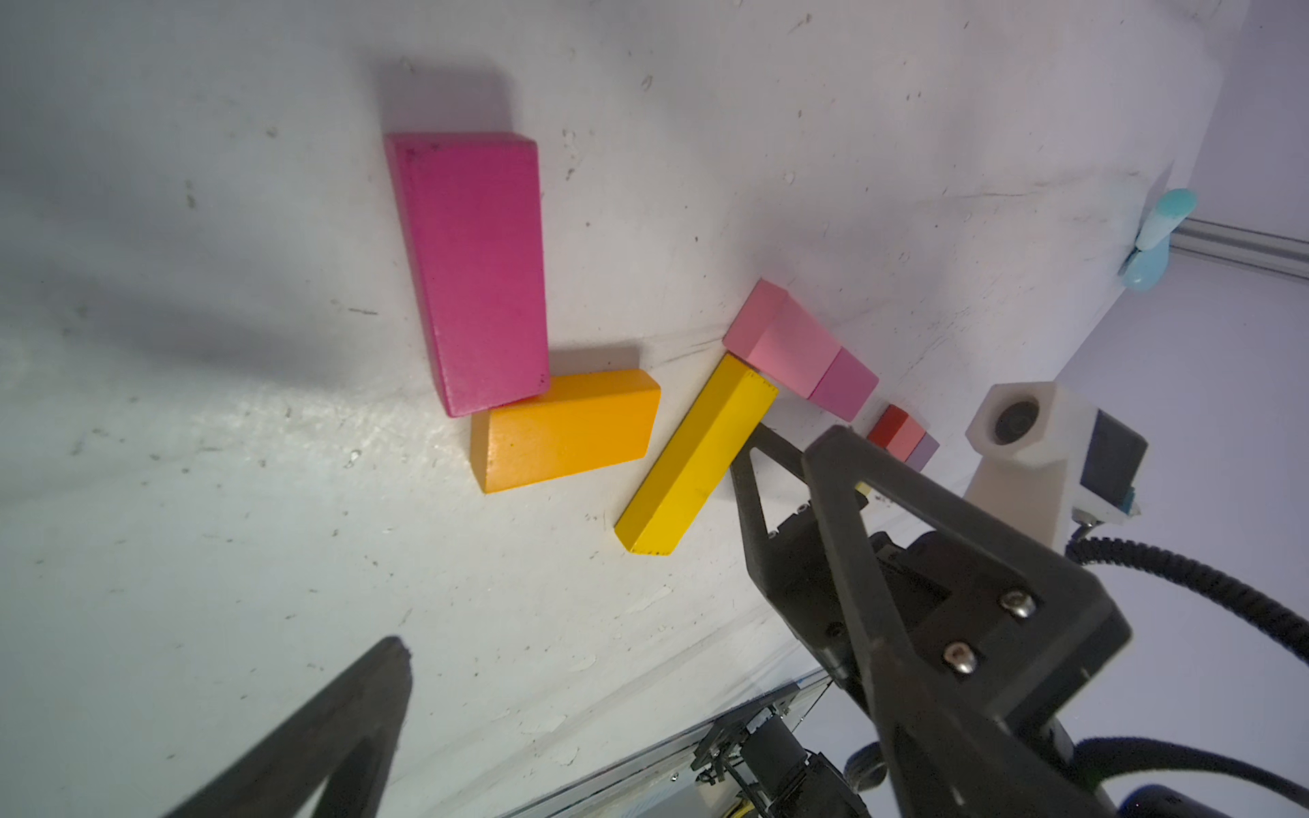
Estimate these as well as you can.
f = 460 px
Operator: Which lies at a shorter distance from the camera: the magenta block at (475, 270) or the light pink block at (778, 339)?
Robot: Closer: the magenta block
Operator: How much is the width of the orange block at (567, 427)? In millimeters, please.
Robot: Roughly 32 mm.
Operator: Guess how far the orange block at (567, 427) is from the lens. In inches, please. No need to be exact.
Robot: About 6 in.
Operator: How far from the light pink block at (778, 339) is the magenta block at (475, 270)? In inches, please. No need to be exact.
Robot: Around 5 in, point to point.
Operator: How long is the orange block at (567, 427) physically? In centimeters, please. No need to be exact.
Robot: That's around 6 cm.
